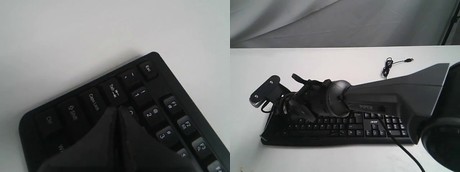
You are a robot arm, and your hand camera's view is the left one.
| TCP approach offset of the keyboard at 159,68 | 5.6cm. |
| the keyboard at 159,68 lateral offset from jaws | 4.1cm to the right. |
